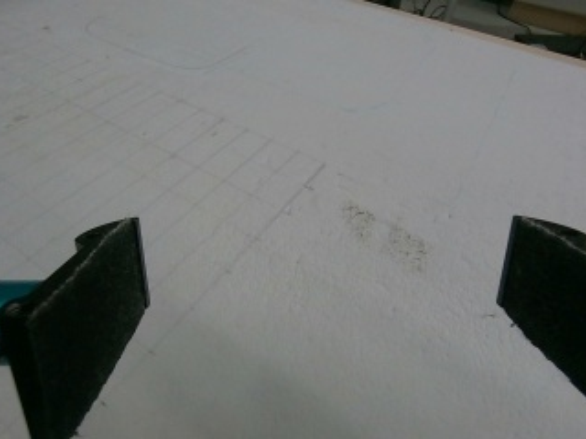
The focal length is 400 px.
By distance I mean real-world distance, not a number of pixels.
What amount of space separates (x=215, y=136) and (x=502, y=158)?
184 millimetres

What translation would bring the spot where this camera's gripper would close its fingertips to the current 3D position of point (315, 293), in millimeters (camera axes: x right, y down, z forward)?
(5, 27, 66)

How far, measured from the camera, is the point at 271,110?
0.276 meters

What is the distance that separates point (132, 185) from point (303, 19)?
270 millimetres

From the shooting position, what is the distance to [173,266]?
0.599 ft

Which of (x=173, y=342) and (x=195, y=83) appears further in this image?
(x=195, y=83)

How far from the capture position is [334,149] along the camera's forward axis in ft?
0.827

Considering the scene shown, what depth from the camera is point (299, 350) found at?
160 millimetres

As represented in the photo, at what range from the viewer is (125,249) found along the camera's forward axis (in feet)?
0.281

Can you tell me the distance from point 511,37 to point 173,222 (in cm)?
235.3

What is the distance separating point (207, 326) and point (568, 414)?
0.142 metres

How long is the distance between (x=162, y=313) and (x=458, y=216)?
0.525 feet

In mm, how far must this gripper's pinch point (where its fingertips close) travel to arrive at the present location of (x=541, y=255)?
55

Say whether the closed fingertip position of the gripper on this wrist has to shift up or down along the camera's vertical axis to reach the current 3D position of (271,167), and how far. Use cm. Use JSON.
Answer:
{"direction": "up", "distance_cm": 3.7}

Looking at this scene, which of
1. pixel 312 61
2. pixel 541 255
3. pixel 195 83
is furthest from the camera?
pixel 312 61

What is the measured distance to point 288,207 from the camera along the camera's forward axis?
21.4 cm

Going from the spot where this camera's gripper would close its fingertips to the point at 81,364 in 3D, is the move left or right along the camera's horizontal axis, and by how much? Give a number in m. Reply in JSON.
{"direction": "left", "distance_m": 0.042}

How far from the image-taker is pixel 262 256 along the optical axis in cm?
19.0

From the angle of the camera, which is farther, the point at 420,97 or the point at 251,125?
the point at 420,97

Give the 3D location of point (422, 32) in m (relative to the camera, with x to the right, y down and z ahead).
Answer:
(0.126, -0.183, 0.390)

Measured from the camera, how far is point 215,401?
0.144m

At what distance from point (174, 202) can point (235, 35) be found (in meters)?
0.214

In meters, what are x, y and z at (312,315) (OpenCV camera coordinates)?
(0.008, 0.041, 0.171)

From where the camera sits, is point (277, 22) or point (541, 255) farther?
point (277, 22)

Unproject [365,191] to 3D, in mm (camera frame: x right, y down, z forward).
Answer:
(41, -16, 227)

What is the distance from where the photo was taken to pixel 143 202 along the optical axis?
208mm

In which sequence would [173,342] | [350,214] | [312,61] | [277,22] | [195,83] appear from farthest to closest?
1. [277,22]
2. [312,61]
3. [195,83]
4. [350,214]
5. [173,342]
